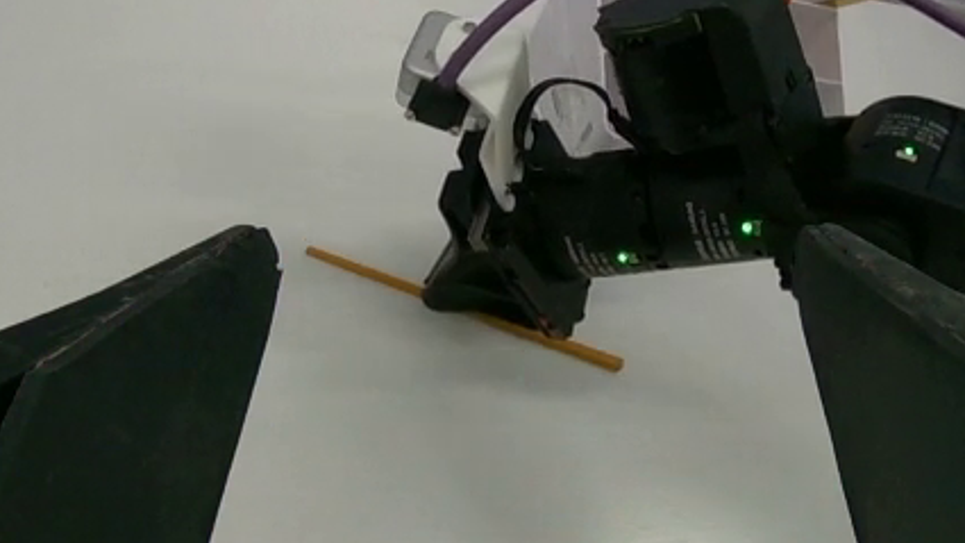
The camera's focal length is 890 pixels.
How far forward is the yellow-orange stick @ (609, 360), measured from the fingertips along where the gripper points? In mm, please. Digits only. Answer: 140
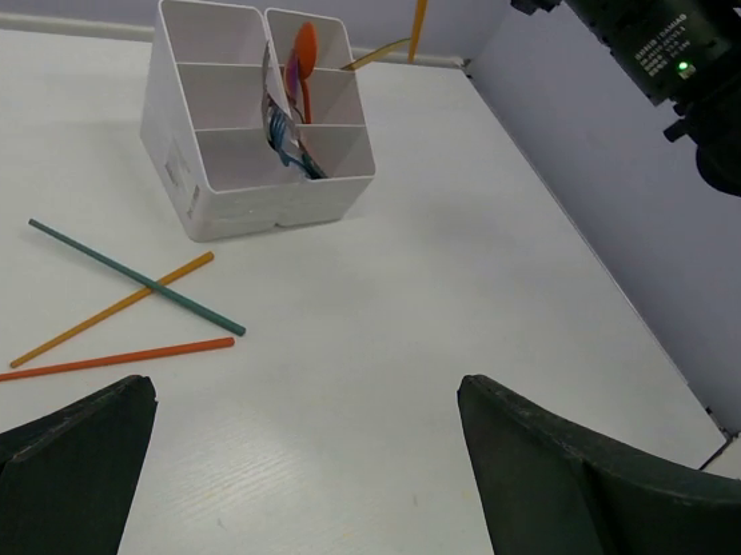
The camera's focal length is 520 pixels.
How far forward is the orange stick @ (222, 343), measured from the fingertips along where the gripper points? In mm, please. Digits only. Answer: 182
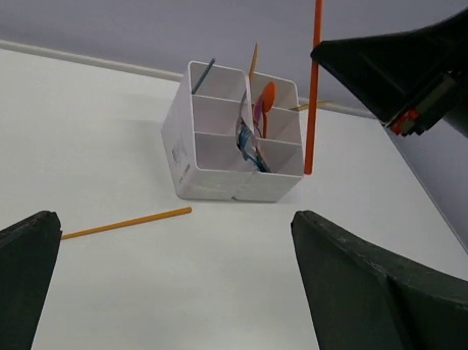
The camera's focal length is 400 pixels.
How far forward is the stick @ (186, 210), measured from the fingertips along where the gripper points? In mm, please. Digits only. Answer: 230
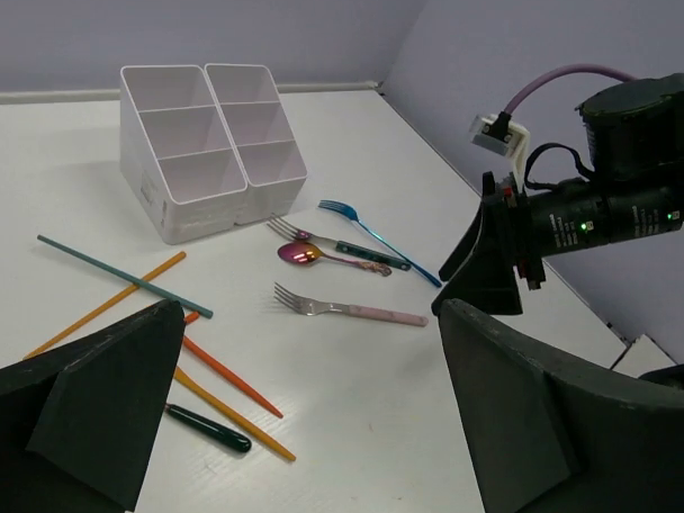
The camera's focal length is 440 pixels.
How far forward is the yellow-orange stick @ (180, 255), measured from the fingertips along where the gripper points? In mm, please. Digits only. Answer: 232
